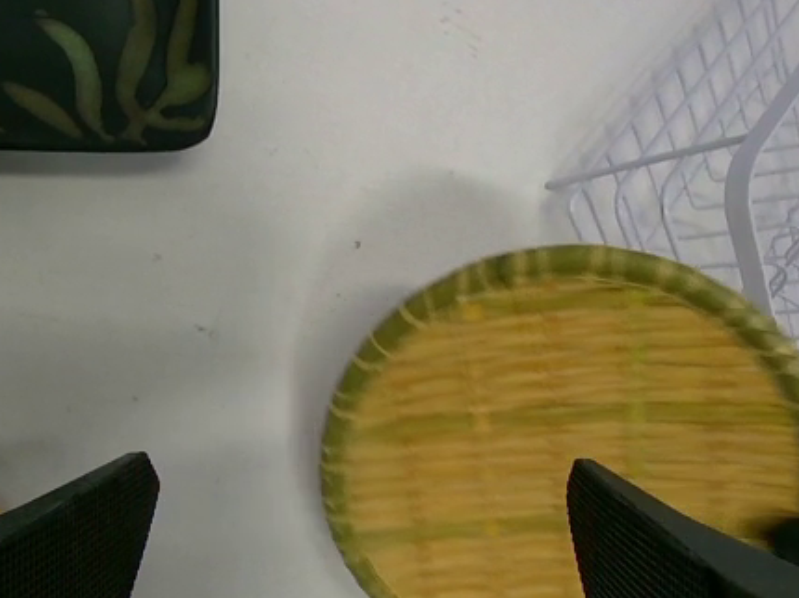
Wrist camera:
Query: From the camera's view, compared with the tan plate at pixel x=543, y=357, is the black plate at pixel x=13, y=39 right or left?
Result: Left
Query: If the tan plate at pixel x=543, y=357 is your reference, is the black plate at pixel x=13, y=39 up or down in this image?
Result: Up
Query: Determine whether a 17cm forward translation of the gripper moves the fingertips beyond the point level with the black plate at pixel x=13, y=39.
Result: Yes
